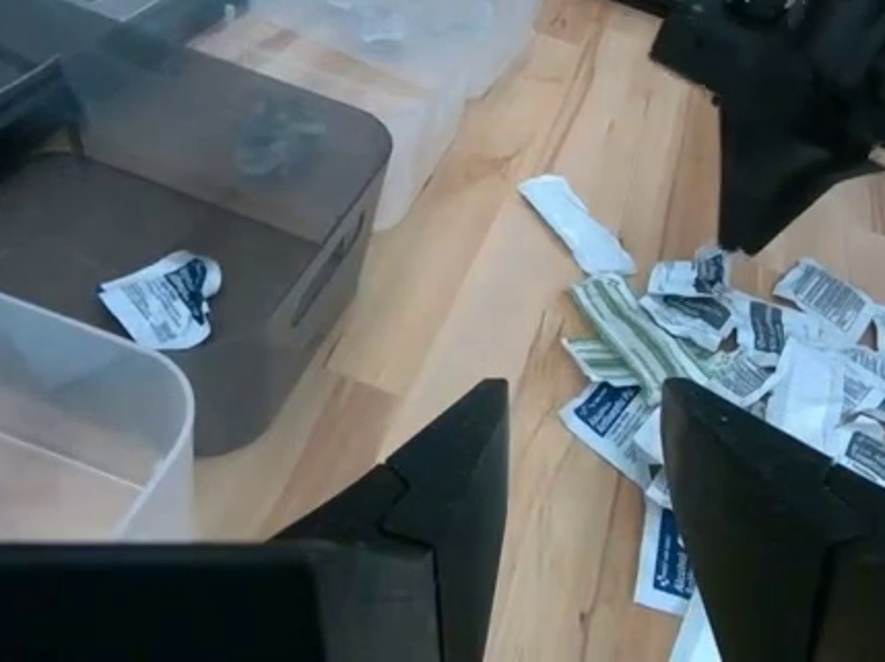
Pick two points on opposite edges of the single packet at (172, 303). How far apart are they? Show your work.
Actual span ≈ 4.2 cm
Endpoints: (122, 326), (220, 283)
Span in pixels = sqrt((220 - 122)^2 + (326 - 283)^2) = 107 px
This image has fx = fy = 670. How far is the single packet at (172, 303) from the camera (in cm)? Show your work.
Distance from the camera = focal length * actual span / span in pixels = 670 * 4.2 / 107 = 26.3 cm
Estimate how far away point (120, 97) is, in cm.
31.8
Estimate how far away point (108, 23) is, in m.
0.294
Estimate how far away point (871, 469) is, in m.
0.317
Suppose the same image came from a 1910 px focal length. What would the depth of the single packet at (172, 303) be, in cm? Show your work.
Distance from the camera = focal length * actual span / span in pixels = 1910 * 4.2 / 107 = 75.0 cm
